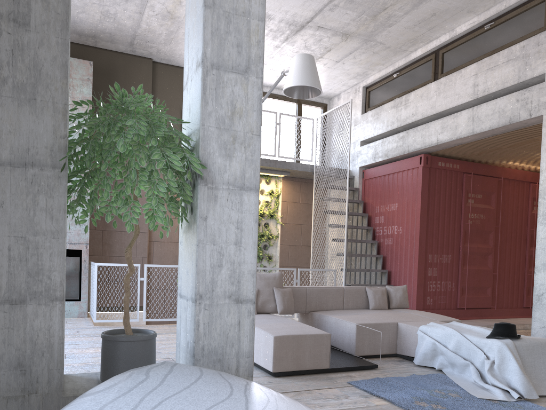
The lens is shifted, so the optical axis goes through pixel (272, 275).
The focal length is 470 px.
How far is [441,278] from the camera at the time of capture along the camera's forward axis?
29.4 feet

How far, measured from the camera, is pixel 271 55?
9.13 m

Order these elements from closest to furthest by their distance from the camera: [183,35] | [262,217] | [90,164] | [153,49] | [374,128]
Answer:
[90,164] → [183,35] → [153,49] → [374,128] → [262,217]

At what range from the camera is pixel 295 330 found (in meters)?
4.88

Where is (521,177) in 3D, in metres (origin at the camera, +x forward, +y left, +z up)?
(9.71, -5.15, 2.03)

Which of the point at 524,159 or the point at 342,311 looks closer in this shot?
the point at 342,311

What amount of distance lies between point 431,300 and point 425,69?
4.28 meters

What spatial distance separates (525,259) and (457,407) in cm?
739

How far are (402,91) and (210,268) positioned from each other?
25.5 ft

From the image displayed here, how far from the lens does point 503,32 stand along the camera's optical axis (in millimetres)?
7078

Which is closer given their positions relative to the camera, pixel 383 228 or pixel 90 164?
pixel 90 164

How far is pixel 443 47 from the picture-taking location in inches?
322

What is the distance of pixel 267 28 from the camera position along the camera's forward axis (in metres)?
8.06

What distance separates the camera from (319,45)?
8626mm

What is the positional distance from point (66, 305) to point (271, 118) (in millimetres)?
6095

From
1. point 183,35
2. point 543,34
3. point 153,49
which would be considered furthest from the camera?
point 153,49

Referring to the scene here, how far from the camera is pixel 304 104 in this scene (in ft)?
36.7

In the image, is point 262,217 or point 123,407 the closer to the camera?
point 123,407

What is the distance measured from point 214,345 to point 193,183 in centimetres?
104

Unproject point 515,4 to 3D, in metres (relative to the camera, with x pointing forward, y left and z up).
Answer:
(6.81, -3.53, 3.95)

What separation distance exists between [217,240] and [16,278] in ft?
3.74

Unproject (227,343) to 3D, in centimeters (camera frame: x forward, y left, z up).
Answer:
(300, 29, -44)

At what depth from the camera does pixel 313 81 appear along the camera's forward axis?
5053mm
